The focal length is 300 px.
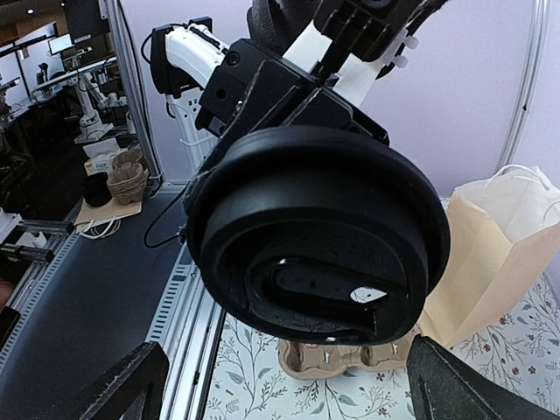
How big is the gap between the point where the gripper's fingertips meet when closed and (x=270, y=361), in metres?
0.396

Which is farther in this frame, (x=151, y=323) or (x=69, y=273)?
(x=69, y=273)

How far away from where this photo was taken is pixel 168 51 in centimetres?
37.2

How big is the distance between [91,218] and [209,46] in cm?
64.6

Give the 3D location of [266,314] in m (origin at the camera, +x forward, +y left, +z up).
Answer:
(0.102, 0.005, -0.038)

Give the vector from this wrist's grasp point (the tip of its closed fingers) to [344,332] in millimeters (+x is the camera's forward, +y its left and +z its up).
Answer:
(7, -21, 7)

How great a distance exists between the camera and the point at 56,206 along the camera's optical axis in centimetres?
223.0

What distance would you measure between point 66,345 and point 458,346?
0.734 meters

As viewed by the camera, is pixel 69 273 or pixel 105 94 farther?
pixel 105 94

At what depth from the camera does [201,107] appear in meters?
0.170

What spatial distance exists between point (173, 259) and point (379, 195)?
2.030 feet

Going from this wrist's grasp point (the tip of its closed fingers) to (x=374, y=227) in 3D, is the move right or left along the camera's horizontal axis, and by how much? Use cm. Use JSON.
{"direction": "right", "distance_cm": 2.0}

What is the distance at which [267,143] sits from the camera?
72mm

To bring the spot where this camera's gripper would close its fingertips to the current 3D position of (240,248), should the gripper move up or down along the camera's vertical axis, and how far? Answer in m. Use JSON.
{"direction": "up", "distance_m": 0.041}

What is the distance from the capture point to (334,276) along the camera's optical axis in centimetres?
8.4

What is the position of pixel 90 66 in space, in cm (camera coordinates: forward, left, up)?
(74.1, 60.7, 45.1)

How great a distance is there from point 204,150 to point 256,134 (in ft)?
1.486

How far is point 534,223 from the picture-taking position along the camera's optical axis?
36.4cm

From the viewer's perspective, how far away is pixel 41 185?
255.1 centimetres

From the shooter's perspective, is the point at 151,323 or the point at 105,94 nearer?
the point at 151,323

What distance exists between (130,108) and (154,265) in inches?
16.57

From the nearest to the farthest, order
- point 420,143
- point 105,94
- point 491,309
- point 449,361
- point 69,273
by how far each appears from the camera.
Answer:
1. point 449,361
2. point 491,309
3. point 69,273
4. point 420,143
5. point 105,94

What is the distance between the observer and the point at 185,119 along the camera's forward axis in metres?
0.471

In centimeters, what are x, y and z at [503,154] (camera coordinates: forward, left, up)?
(68.8, -64.1, 15.5)

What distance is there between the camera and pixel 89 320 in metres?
0.491

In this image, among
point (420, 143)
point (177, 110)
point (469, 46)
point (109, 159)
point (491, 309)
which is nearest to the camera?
point (491, 309)

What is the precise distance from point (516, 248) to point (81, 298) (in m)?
0.762
